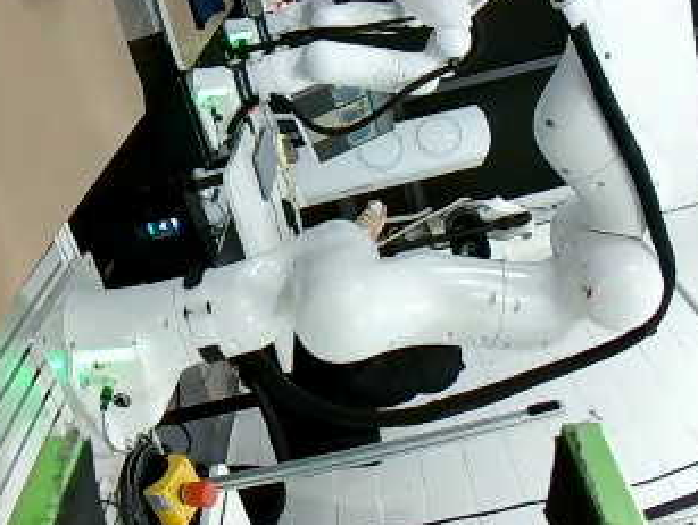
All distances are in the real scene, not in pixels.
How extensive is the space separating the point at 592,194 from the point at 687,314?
132.47 inches

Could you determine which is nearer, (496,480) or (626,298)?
(626,298)

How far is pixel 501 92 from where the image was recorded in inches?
194.86

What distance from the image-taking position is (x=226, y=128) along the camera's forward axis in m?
2.090

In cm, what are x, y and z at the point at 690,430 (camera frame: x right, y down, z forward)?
(142.9, 71.7, 321.6)

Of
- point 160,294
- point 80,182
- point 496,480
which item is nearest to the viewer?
point 80,182

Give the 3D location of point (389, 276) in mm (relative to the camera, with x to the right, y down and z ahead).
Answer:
(45, 15, 913)

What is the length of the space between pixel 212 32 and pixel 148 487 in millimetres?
1575

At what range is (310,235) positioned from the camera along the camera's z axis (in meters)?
0.995

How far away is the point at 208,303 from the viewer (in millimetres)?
980

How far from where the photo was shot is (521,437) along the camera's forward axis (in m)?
3.540

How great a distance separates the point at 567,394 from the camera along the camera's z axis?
12.163 ft

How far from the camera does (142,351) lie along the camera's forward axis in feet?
3.145

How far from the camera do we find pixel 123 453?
1009mm

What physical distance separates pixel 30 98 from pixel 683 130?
15.731 ft

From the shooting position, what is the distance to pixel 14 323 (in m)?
0.859

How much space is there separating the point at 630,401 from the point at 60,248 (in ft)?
10.003

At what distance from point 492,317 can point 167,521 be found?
510mm

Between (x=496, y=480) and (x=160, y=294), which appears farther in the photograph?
(x=496, y=480)

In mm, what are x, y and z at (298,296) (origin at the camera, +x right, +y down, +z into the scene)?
(-57, 39, 939)

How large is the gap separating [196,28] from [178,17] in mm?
164

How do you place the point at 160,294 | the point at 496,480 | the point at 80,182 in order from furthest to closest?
the point at 496,480
the point at 160,294
the point at 80,182
